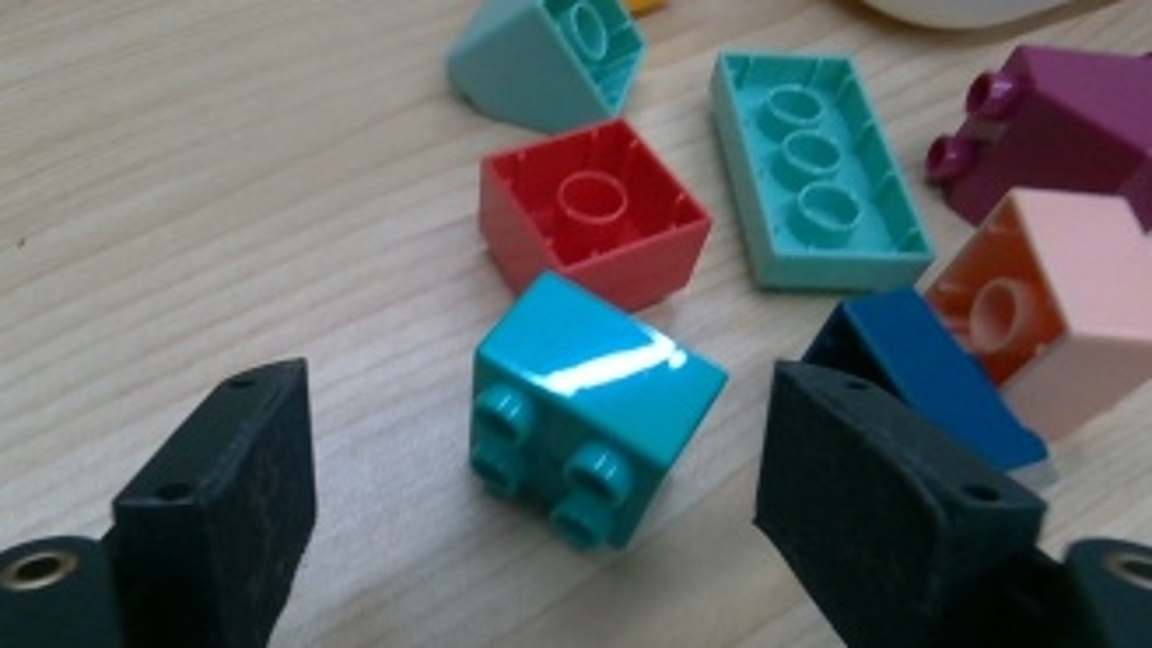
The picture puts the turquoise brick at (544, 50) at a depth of 16cm.
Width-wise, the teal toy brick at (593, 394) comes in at 3cm.
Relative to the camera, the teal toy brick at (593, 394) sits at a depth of 11cm.
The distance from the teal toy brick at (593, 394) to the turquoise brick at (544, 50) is 9cm.
